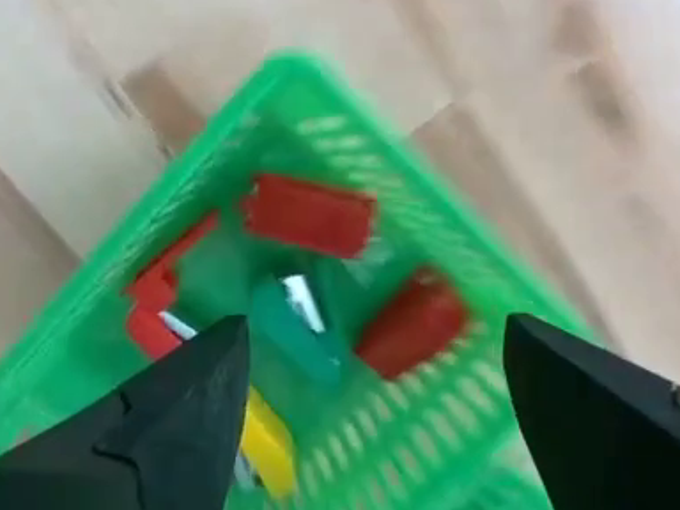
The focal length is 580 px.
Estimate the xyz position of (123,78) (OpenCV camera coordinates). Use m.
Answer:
(-0.062, -0.050, 0.160)

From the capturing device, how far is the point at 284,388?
0.19 meters

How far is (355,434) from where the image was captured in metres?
0.19

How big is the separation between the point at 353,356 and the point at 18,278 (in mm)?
106

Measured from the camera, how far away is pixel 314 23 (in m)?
0.16

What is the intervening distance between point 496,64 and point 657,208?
81 mm

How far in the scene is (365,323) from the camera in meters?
0.18

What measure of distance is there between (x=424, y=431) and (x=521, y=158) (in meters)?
0.09

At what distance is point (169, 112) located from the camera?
0.17 m

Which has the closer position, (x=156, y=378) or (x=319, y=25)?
(x=156, y=378)

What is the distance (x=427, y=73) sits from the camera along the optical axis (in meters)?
0.17

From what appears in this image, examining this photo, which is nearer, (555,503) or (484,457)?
(555,503)

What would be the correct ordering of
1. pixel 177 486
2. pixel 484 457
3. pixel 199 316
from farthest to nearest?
pixel 199 316
pixel 484 457
pixel 177 486

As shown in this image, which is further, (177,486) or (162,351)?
(162,351)

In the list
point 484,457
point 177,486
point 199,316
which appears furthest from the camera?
point 199,316

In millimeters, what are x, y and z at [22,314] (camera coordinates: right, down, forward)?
(-98, 18, 175)

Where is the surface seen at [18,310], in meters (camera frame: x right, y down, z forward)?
(-0.099, 0.017, 0.174)

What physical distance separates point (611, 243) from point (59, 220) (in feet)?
0.60

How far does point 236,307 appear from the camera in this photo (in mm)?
182

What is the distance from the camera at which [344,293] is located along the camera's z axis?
0.18 m

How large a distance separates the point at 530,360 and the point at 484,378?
0.07m

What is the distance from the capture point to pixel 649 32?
18.3cm

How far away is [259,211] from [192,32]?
0.06 m
